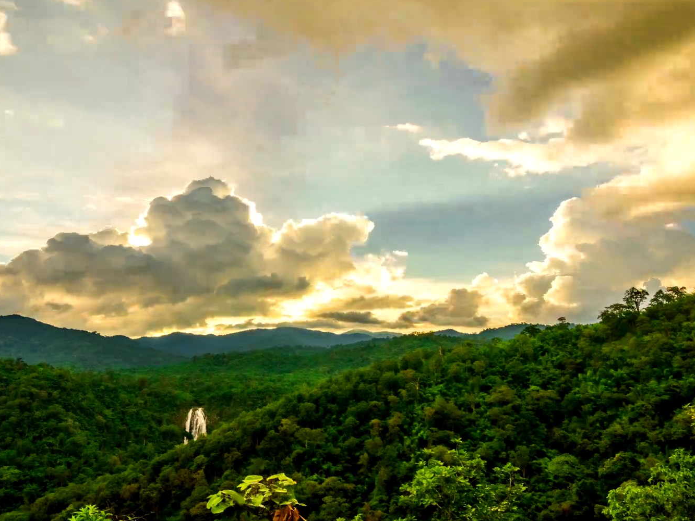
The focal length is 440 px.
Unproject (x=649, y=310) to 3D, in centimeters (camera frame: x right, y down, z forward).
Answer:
(4124, 699, 6284)

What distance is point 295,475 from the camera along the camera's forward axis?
52355 millimetres

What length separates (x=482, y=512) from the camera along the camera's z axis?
14853 mm

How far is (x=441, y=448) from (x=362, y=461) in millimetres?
12120

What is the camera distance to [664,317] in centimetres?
5949

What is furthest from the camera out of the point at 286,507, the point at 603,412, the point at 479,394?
the point at 479,394

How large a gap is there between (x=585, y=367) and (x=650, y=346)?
776 centimetres

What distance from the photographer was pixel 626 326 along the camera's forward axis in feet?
206

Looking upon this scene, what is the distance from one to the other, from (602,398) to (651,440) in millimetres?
8315

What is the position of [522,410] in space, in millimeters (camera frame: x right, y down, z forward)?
(20365, 17757, 52712)

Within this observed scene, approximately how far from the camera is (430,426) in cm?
5383

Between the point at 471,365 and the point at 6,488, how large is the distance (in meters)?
70.3

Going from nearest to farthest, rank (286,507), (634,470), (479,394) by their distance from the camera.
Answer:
(286,507)
(634,470)
(479,394)

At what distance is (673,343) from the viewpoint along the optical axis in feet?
168

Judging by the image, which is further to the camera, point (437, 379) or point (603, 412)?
point (437, 379)

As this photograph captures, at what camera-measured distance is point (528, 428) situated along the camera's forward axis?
5135cm

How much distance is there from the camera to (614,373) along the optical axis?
5172 centimetres

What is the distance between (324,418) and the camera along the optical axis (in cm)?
6174

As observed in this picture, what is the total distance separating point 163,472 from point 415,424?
1351 inches

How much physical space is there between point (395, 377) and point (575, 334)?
26891mm

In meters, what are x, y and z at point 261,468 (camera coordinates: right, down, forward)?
(-10.99, 26.39, 54.71)

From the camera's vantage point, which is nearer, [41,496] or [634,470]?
[634,470]
